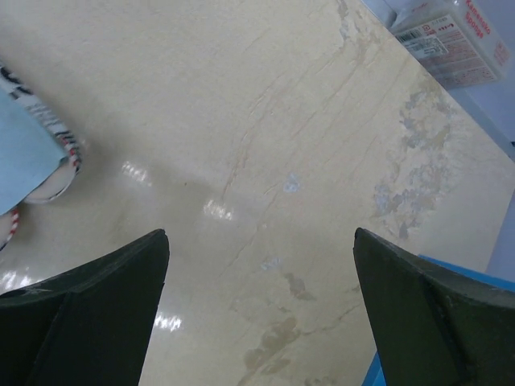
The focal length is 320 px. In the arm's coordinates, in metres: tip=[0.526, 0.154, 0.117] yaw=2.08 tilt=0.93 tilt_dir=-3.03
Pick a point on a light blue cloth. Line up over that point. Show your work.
Light blue cloth: pixel (30, 154)
Going straight down, the gripper lands at: (200, 216)
Gap right in the image ≈ -0.102 m
Gap up in the image ≈ 0.040 m
Image right, in the arm's axes = (cos(yaw), sin(yaw)) = (cos(2.08), sin(2.08)) = (-0.487, 0.873)
Image up, in the arm's axes = (-sin(yaw), cos(yaw)) = (-0.873, -0.487)
Move = gap right * image right + gap up * image up = -0.102 * (-0.487, 0.873) + 0.040 * (-0.873, -0.487) = (0.015, -0.109) m
Target = tip + move = (0.526, 0.154) + (0.015, -0.109) = (0.541, 0.045) m
Distance to move = sqrt(0.015^2 + (-0.109)^2) = 0.110 m
Lined up to begin with (within 0.02 m)? 0.110 >= 0.02, so no
